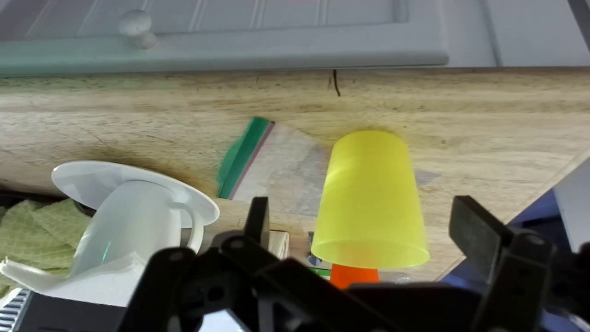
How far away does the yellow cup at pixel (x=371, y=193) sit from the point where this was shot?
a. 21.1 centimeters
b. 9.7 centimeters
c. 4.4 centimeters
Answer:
a
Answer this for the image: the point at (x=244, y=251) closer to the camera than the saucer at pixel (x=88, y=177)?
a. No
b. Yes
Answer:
b
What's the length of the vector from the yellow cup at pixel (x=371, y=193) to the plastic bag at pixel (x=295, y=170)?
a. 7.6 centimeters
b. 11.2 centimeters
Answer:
b
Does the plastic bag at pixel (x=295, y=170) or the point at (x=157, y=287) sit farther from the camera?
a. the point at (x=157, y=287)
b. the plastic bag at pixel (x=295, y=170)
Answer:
b
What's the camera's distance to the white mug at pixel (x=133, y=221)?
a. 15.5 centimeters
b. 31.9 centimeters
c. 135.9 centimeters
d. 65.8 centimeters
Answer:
b
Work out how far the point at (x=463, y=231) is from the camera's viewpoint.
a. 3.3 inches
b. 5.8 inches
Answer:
b
